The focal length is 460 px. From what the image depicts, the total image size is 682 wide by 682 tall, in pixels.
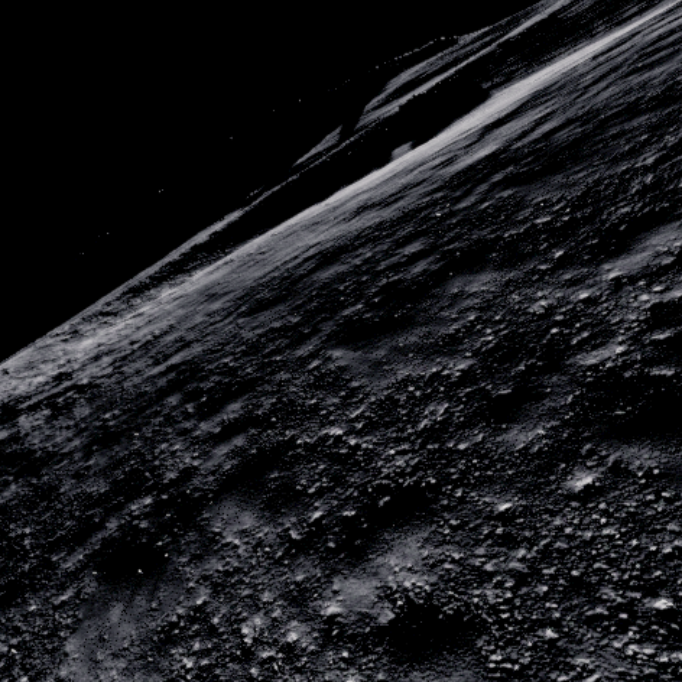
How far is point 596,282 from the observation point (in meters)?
4.75

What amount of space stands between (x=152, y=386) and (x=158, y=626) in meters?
6.17

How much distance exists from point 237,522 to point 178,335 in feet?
27.2

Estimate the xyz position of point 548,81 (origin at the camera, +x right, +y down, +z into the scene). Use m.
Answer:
(6.21, -7.72, 13.90)

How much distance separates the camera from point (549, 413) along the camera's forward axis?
3.76 m

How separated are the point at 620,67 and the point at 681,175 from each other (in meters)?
6.68

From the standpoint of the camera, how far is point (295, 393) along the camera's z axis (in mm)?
6347

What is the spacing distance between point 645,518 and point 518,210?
17.7 feet

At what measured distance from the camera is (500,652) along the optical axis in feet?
8.65

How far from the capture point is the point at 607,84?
380 inches

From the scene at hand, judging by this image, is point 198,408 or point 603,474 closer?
point 603,474

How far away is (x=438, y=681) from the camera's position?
2691 millimetres

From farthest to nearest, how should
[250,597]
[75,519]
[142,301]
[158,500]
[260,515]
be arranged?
[142,301] > [75,519] > [158,500] > [260,515] > [250,597]

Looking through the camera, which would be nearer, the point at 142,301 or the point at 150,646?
the point at 150,646

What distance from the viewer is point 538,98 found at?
12.1 metres

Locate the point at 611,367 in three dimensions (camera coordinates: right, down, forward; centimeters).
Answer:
(226, 23, 377)

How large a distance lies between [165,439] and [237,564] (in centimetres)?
357

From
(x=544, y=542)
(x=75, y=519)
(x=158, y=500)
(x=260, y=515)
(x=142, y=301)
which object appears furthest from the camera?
(x=142, y=301)

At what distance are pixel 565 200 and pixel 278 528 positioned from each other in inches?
227

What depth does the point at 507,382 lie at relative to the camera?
14.1 feet

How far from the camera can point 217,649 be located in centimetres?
372

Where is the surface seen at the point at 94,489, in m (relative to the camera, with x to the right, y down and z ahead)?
(-3.89, 2.36, 7.37)

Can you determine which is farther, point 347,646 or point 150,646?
point 150,646
